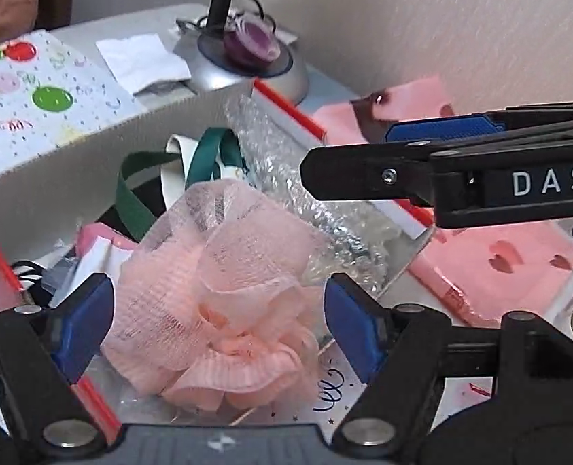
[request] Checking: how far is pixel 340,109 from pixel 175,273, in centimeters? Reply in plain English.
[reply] A string stretched from pixel 340,109 to pixel 175,273 would measure 37.4cm.
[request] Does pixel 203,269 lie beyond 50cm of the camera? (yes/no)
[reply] No.
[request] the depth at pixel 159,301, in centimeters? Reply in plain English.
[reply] Pixel 159,301 has a depth from the camera of 23.3cm.
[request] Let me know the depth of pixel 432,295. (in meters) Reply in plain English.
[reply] Pixel 432,295 sits 0.464m from the camera.
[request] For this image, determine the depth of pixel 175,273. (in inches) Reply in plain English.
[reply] Pixel 175,273 appears at a camera distance of 9.4in.
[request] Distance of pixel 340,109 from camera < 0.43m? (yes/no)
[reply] No.
